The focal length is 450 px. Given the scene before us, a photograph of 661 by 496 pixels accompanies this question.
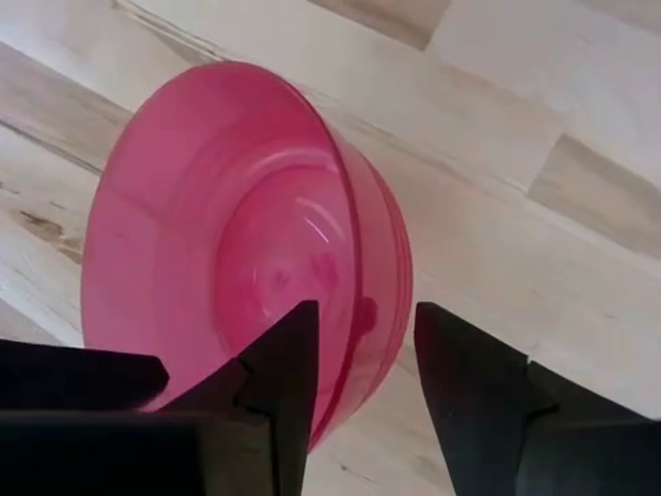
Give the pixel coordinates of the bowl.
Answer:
[232,248]

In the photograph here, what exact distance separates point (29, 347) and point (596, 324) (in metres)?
0.214

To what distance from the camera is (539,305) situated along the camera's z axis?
19.7cm

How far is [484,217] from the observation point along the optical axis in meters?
0.203

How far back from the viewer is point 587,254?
0.193 meters

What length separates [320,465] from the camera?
0.219 metres

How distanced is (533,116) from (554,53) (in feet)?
0.095

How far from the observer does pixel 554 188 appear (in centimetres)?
19.6

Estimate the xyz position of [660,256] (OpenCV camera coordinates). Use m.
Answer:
(0.140, 0.004, 0.186)

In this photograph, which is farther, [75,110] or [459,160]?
[75,110]

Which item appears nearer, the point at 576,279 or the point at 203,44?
the point at 576,279

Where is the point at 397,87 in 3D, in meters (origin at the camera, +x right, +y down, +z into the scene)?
(0.032, -0.076, 0.212)

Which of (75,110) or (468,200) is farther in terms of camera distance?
(75,110)

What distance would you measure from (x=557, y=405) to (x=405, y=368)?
0.505ft

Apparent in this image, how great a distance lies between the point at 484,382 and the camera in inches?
2.78

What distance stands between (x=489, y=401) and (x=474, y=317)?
141 mm

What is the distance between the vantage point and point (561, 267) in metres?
0.195

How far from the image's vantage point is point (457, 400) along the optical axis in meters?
0.081
